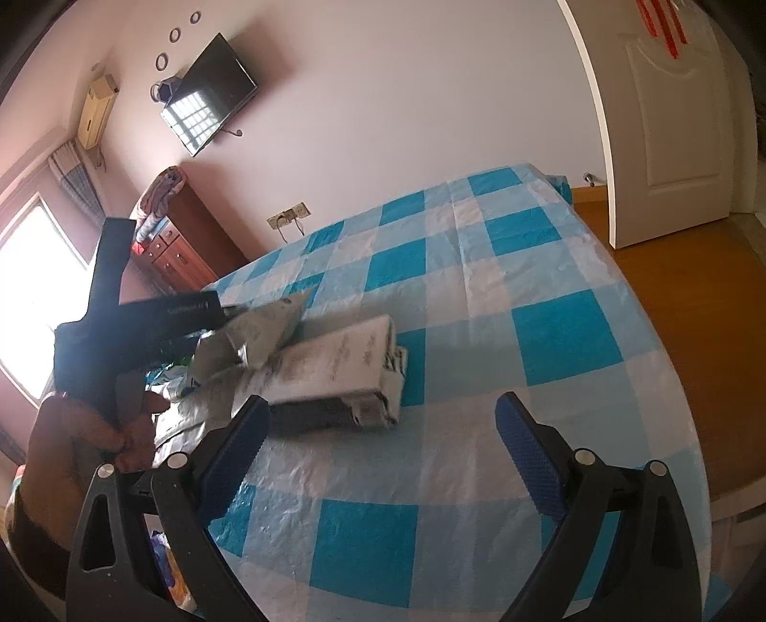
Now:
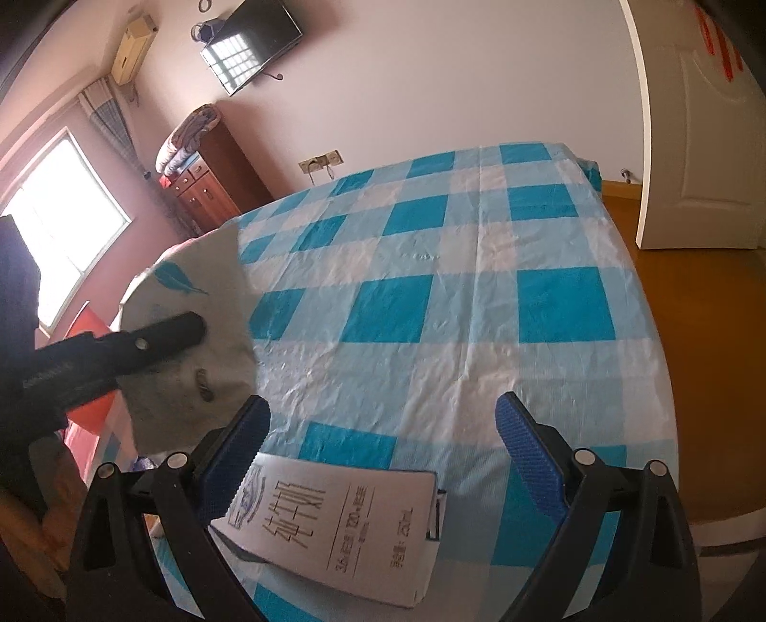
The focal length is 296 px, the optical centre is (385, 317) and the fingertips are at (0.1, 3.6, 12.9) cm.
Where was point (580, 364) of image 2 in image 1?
[593, 394]
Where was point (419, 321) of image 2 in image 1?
[419, 381]
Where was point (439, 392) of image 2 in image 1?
[455, 452]
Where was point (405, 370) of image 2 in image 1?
[414, 436]
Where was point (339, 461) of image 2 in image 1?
[361, 537]
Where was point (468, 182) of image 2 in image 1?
[443, 220]
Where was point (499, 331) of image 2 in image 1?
[505, 376]
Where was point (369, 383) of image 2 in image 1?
[378, 454]
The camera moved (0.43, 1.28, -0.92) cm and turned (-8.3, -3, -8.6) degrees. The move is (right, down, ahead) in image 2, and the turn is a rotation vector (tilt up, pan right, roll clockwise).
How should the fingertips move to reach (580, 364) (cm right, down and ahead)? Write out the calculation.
Match in image 1: (593, 394)
Lens distortion: too large to triangulate
Depth by eye ≈ 12.3 cm
Right of the camera ≈ 9.7 cm
Down from the camera ≈ 2.4 cm
From the fingertips = (right, down, depth) − fingertips = (9.7, 2.4, 12.3) − (0.1, 3.6, 12.9) = (9.6, -1.2, -0.6) cm
Between the fingers? no
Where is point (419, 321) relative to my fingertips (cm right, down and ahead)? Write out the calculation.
Match in image 1: (419, 381)
Lens distortion: small
Without the rotation = (419, 381) rotated by (8.3, 3, 8.6) degrees = (427, 343)
Parallax in y = 343 − 321 = 22 px
Pixels from centre = 343 − 317 = 26 px
Depth = (focal length × move down − pixels from centre × move ahead) ÷ parallax = (296 × 1.28 − 26 × (-0.92)) ÷ 22 = (378.88 − (-23.92)) ÷ 22 = 402.8 ÷ 22 = 18.3 cm
Right of the camera = (x − centre x) × depth ÷ focal length = (419 − 385) × 18.3 ÷ 296 = 2.1 cm
Down from the camera = (y − centre y) × depth ÷ focal length = (321 − 317) × 18.3 ÷ 296 = 0.2 cm
From the fingertips = (right, down, depth) − fingertips = (2.1, 0.2, 18.3) − (0.1, 3.6, 12.9) = (2.0, -3.4, 5.4) cm
Between the fingers? no
